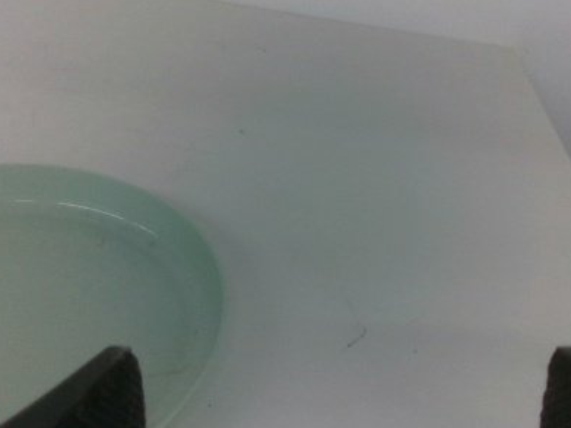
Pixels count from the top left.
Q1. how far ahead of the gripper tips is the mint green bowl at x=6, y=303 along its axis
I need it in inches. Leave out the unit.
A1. 6.0

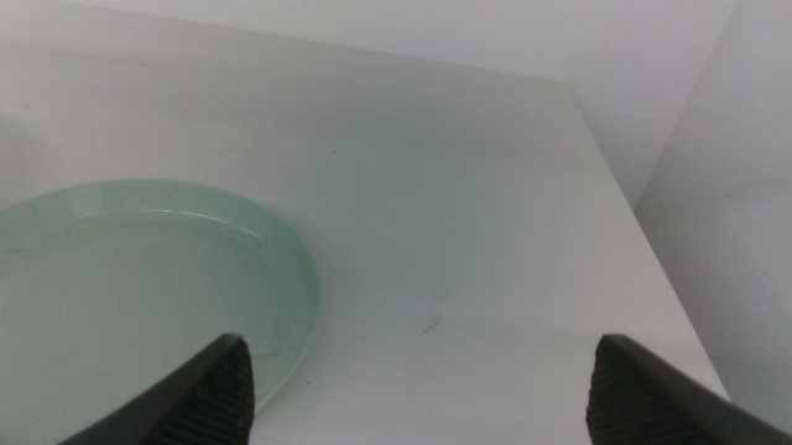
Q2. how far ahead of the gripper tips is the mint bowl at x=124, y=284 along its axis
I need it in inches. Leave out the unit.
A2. 6.3

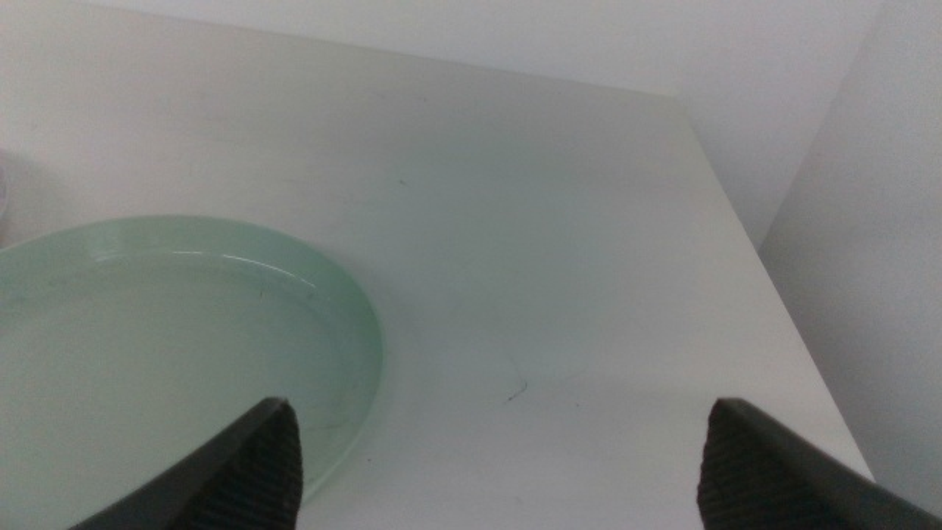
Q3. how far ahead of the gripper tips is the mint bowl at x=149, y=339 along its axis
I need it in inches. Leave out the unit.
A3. 6.3

